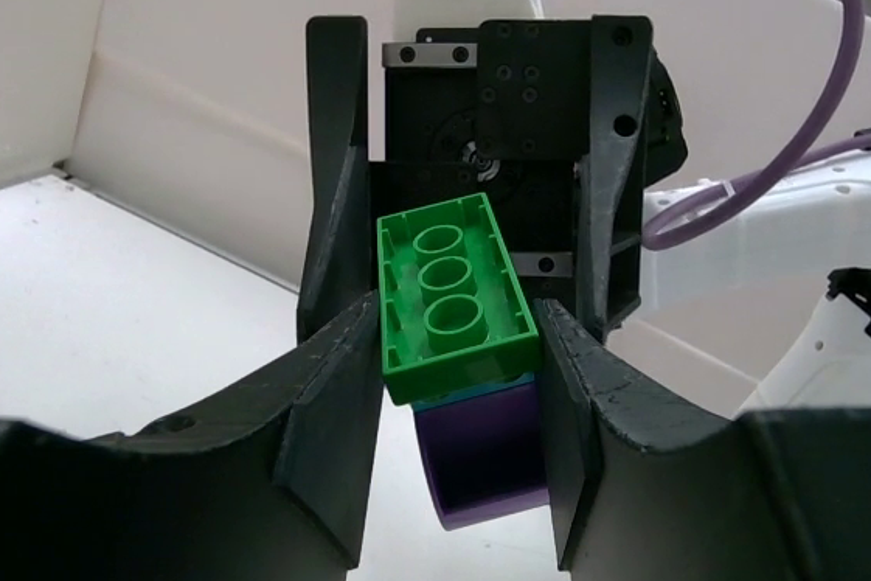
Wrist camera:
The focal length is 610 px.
What's the range from the camera to the purple block? A rough figure will do. Write numbers in words. Five inches
Compute the depth of the green brick in camera coordinates. A rough figure will do. Write numbers in words. Five inches
Before the grasp: does the green brick fit within a 3 inches grip aperture? Reply YES or NO. YES
